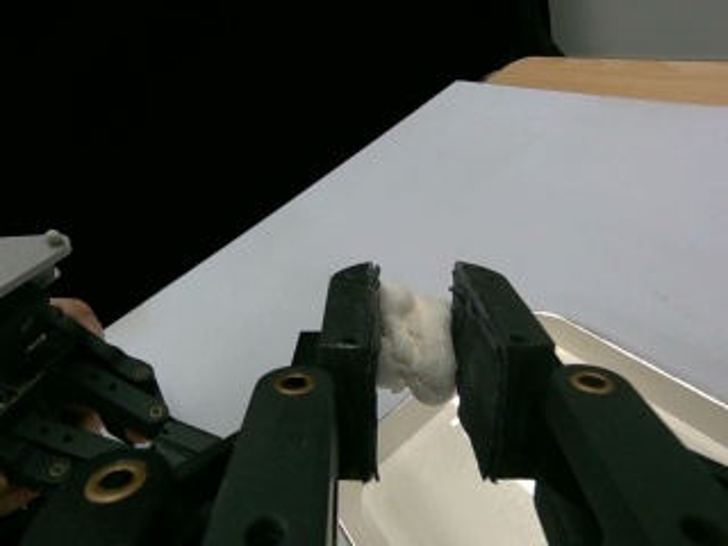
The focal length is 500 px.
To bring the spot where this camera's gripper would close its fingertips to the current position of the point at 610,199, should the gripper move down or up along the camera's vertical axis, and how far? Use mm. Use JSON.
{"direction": "up", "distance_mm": 56}

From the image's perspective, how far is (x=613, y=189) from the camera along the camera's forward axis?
1.094 ft

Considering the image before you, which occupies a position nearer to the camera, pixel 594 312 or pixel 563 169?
pixel 594 312

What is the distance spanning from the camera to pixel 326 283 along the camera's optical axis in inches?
15.79

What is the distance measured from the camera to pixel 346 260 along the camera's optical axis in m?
0.412

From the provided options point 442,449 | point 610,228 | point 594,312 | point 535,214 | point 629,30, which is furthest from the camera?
point 629,30

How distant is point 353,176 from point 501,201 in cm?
19.3

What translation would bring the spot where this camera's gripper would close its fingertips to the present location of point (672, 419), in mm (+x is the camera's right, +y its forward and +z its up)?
(121, 95, -56)

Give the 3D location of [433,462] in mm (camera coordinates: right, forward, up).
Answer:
(34, 243, -94)

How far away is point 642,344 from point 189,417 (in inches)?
11.46

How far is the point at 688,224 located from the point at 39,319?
13.18 inches

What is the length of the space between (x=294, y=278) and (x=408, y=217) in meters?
0.111

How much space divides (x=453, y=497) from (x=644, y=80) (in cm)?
41.5

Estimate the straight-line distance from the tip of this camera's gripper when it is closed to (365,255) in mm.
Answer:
296

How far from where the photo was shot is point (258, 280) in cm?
45.2

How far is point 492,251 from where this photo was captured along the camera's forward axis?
1.126ft

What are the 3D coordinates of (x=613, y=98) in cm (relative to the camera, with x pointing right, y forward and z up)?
(21.3, 41.6, 14.9)

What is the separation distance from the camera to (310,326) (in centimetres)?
36.8

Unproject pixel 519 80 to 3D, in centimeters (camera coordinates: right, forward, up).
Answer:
(17.7, 55.6, 21.8)

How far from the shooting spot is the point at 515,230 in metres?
0.347

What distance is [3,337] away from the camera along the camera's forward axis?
182 mm

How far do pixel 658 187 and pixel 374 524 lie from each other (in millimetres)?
269

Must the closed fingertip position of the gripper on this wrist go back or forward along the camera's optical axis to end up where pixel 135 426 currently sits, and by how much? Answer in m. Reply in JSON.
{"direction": "forward", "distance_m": 0.098}

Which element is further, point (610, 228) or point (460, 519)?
point (610, 228)

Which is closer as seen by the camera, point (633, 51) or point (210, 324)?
point (210, 324)

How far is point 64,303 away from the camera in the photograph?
0.234 m

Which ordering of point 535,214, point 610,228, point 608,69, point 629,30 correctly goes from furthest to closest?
point 629,30
point 608,69
point 535,214
point 610,228
